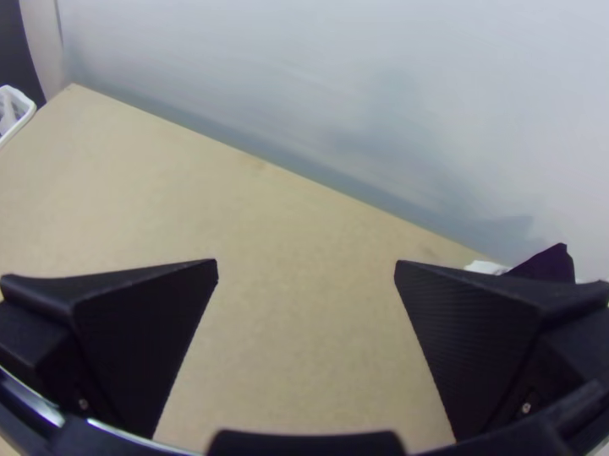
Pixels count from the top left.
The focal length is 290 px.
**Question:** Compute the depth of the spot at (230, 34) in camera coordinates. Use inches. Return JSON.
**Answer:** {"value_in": 16.6}

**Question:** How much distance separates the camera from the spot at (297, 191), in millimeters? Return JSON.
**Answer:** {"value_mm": 432}

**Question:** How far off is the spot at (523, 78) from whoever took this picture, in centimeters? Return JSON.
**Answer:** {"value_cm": 28.8}

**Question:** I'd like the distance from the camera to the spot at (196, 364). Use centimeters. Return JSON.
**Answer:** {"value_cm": 28.2}

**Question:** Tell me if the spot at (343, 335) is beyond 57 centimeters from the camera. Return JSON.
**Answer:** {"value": false}

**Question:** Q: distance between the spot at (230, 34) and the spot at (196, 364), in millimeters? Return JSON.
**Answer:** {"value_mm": 515}

